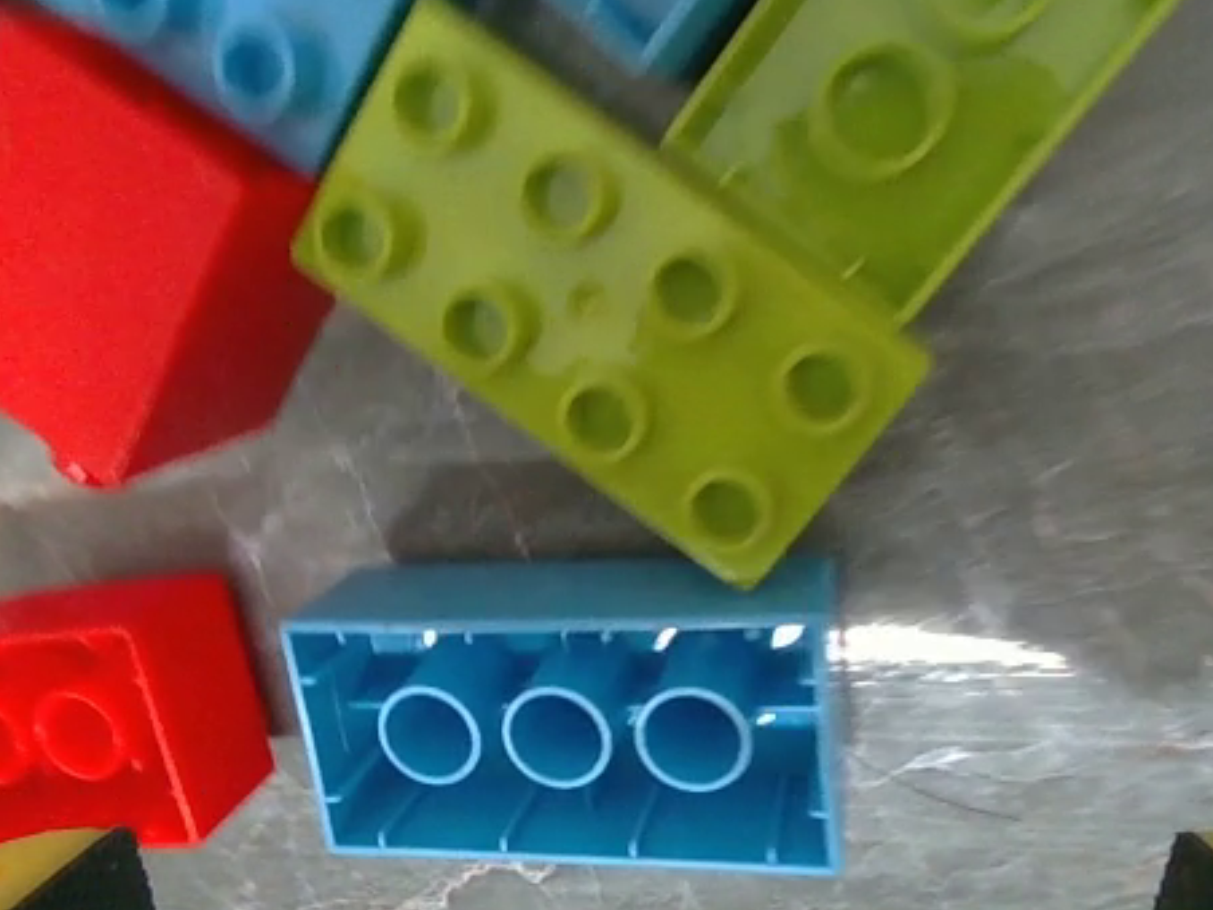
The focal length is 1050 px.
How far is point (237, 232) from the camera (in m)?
0.105
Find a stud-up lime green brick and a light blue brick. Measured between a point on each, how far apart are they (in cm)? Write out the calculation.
Stud-up lime green brick: at (699, 371), depth ≈ 10.8 cm
Light blue brick: at (562, 710), depth ≈ 12.5 cm
Offset in the image plane ≈ 4.1 cm
Depth offset = 12.5 - 10.8 = 1.7 cm
Distance = √(offset in the image plane² + depth offset²) = √(4.1² + 1.7²) = 4.4 cm
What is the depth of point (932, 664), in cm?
13.2
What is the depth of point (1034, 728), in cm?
13.1
